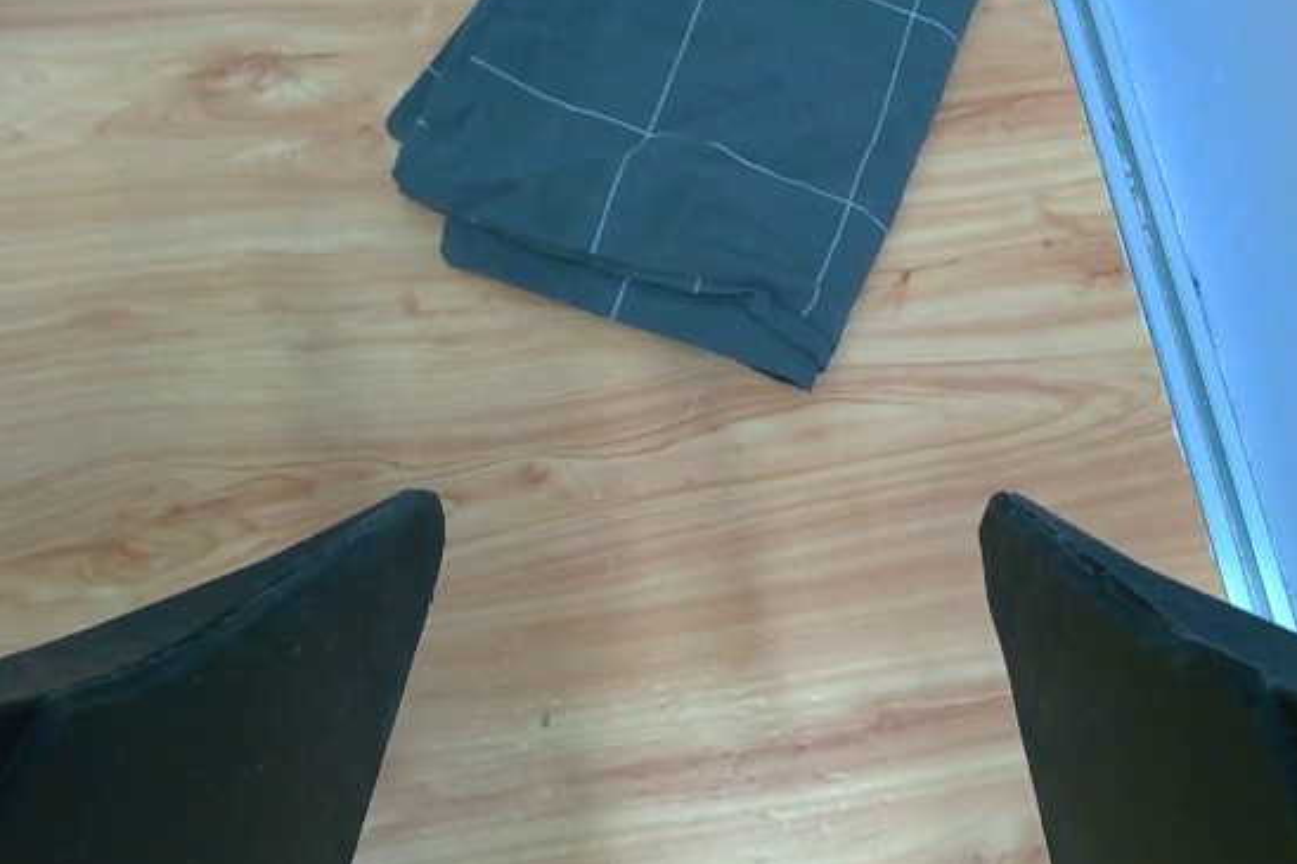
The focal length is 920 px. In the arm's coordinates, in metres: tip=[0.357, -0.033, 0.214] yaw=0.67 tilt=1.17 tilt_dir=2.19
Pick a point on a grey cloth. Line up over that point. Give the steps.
Grey cloth: pixel (668, 126)
Where the gripper would land: (668, 612)
Offset right in the image: about -0.005 m
Offset up in the image: about 0.185 m
Image right, in the arm's axes = (cos(yaw), sin(yaw)) = (cos(0.67), sin(0.67)) = (0.784, 0.621)
Image up, in the arm's axes = (-sin(yaw), cos(yaw)) = (-0.621, 0.784)
Move = offset right * image right + offset up * image up = -0.005 * (0.784, 0.621) + 0.185 * (-0.621, 0.784) = (-0.119, 0.142) m
New position = tip + move = (0.357, -0.033) + (-0.119, 0.142) = (0.238, 0.109) m
Distance to move = sqrt((-0.119)^2 + 0.142^2) = 0.185 m
Already lined up (within 0.02 m)? 0.185 >= 0.02, so no
